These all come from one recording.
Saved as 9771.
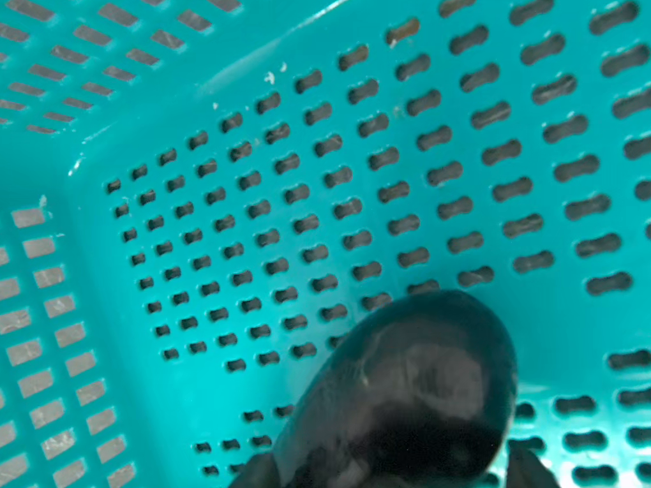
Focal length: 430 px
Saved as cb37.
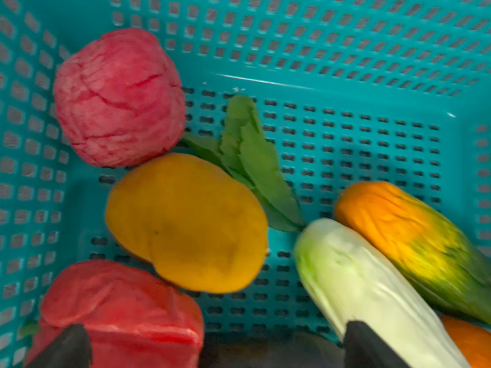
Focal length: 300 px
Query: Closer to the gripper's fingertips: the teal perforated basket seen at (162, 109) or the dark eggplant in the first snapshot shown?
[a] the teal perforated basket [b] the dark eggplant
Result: b
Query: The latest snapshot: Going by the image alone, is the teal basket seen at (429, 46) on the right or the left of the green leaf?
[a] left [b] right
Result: b
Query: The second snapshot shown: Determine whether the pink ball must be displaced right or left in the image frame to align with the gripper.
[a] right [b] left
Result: a
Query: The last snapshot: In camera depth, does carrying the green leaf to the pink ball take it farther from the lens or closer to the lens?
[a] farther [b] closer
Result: b
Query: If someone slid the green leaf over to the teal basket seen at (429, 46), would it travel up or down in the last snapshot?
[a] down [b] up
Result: b
